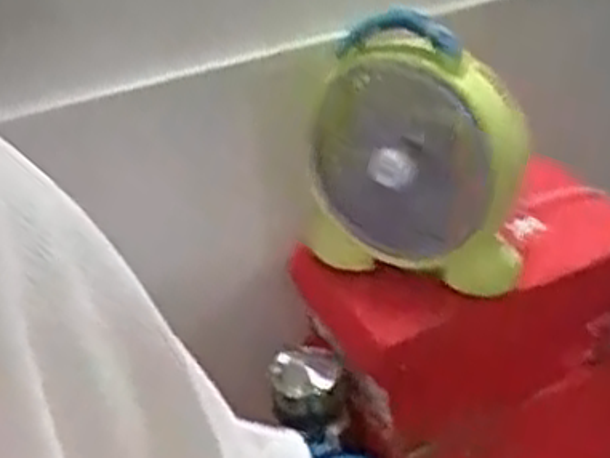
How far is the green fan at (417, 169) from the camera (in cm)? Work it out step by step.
Opposite edges: (419, 11), (419, 272)
Actual size ≈ 26.5 cm
Size in pixels = 272 − 11 = 261 px
Focal length ≈ 1090 px
Distance = focal length × actual size / size in pixels = 1090 × 26.5 / 261 = 110.7 cm
